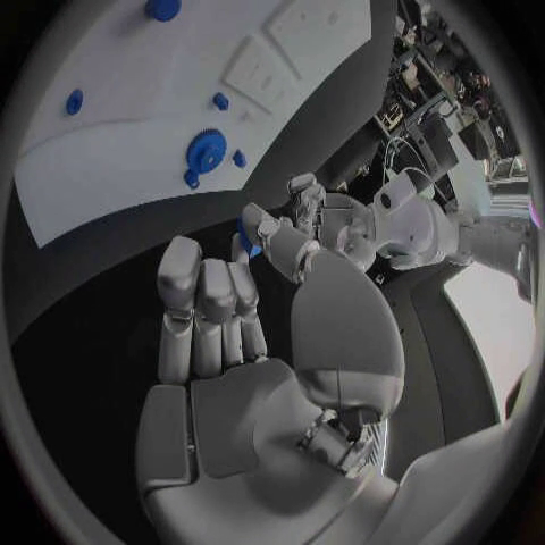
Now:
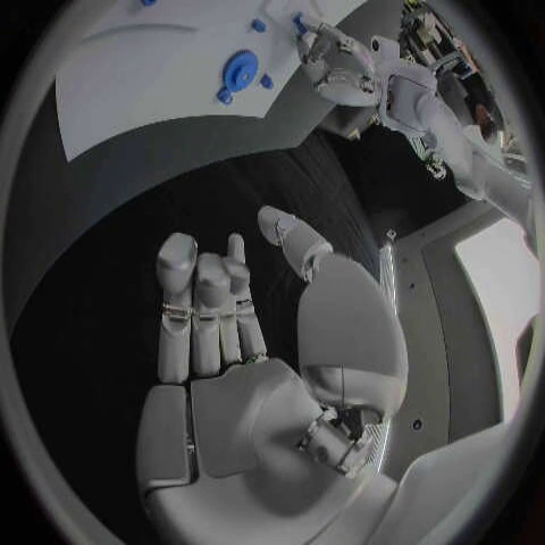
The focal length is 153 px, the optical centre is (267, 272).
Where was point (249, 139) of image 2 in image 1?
[227, 209]
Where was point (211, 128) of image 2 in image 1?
[183, 207]
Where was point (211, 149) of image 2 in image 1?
[186, 223]
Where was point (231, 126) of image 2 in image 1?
[205, 202]
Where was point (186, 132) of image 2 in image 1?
[155, 214]
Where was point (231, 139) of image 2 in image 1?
[206, 212]
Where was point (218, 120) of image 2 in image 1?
[189, 199]
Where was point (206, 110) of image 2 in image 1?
[173, 193]
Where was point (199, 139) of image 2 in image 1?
[170, 217]
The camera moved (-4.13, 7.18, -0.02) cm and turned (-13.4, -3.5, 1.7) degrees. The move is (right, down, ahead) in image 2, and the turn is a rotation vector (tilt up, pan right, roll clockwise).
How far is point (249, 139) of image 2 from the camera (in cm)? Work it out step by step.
In image 1: (227, 209)
Lens distortion: too large to triangulate
Depth by eye ≈ 36.3 cm
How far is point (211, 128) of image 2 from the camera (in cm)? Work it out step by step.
In image 1: (183, 207)
Lens distortion: too large to triangulate
Depth by eye ≈ 23.7 cm
